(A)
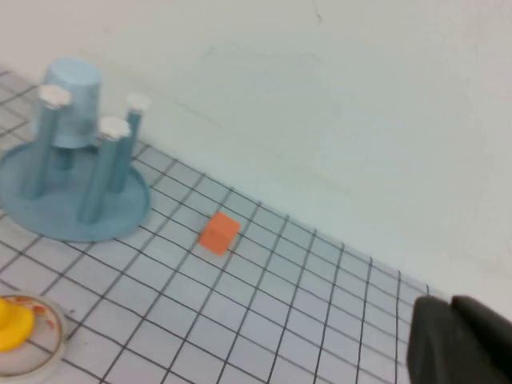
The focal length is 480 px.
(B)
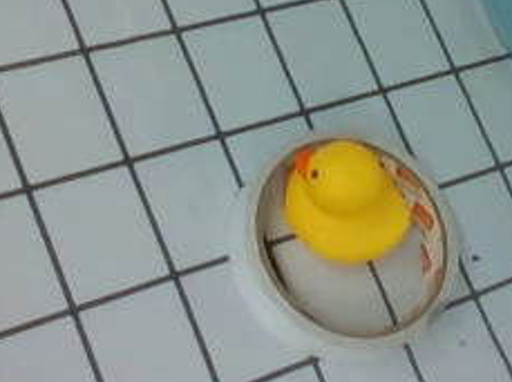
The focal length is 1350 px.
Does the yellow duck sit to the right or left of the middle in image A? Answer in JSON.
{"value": "left"}
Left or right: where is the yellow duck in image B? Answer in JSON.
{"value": "right"}
